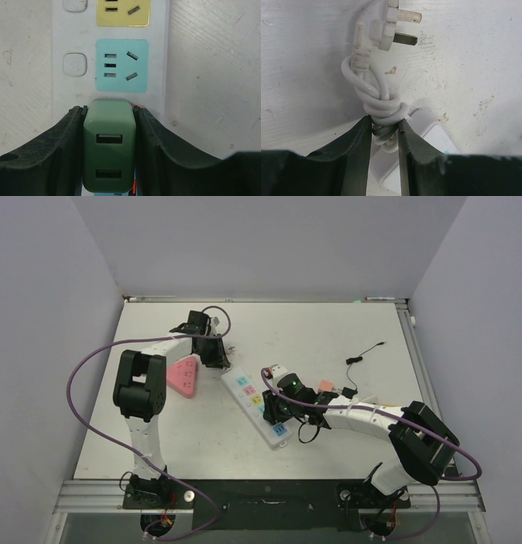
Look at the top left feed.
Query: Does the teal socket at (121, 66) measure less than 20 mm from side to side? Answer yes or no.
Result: No
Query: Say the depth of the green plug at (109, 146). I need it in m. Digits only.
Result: 0.119
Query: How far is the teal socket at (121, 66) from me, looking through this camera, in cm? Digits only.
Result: 16.1
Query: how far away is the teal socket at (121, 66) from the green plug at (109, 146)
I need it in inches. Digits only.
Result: 2.4
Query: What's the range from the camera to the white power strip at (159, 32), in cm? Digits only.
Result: 15.6
